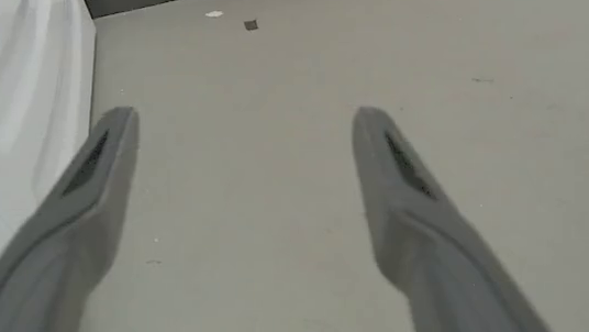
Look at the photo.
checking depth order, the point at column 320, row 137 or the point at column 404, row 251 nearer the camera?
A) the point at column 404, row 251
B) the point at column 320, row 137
A
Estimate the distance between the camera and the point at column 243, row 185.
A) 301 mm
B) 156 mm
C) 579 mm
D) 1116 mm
C
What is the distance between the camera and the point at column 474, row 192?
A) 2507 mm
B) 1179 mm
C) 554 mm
C
